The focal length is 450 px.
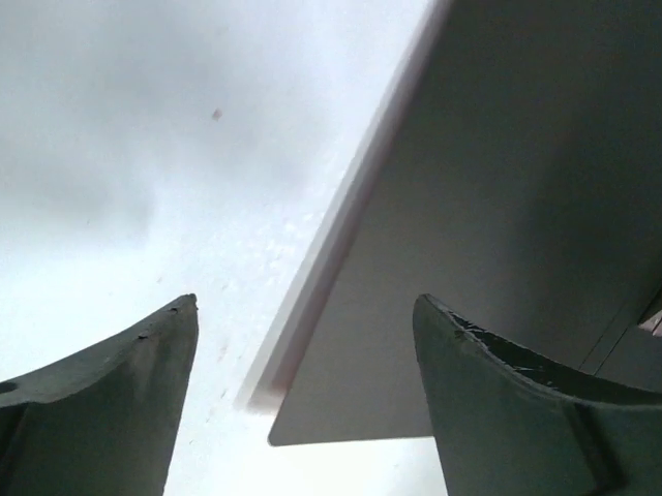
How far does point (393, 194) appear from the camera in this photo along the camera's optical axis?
0.201 meters

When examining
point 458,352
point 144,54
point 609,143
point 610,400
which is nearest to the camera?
point 610,400

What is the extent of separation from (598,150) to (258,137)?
0.600ft

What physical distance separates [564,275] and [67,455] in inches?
10.92

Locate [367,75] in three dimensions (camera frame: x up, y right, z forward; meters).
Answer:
(0.067, 0.014, 0.173)

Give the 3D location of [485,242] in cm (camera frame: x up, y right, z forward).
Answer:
(0.3, 8.0, 23.7)

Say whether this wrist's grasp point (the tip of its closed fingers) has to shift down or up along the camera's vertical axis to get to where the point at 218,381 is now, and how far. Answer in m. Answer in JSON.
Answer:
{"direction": "down", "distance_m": 0.045}

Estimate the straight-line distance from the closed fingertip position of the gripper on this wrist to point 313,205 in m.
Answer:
0.054

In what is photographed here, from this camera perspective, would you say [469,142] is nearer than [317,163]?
No

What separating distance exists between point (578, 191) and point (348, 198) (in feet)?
0.454

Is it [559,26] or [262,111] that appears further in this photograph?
[559,26]

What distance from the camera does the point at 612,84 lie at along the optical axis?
0.223m

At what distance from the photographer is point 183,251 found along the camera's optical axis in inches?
6.86

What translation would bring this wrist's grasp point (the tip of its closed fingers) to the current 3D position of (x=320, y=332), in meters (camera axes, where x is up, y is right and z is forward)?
(-0.023, 0.004, 0.073)

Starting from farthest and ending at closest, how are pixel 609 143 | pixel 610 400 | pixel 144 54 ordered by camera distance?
pixel 609 143
pixel 144 54
pixel 610 400

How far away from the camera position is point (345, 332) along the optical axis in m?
0.228

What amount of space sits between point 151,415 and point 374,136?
0.437ft

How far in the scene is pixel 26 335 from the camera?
164 millimetres

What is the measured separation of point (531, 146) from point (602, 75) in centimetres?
4.7

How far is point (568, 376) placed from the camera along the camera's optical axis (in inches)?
3.25

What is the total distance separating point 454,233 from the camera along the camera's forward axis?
0.226m

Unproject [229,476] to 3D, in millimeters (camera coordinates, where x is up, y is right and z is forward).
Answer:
(-127, -57, 243)

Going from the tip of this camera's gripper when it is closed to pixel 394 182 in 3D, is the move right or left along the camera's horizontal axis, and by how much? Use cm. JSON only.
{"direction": "right", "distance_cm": 3.7}

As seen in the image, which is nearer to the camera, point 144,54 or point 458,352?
point 458,352

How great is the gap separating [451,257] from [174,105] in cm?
15.2

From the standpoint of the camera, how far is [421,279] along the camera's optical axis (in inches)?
9.12

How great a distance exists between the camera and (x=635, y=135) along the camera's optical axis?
0.245 metres
